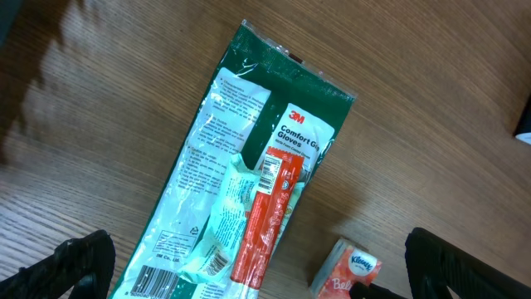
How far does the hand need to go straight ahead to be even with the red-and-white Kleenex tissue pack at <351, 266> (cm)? 13.6 cm
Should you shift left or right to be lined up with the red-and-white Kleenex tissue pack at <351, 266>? right
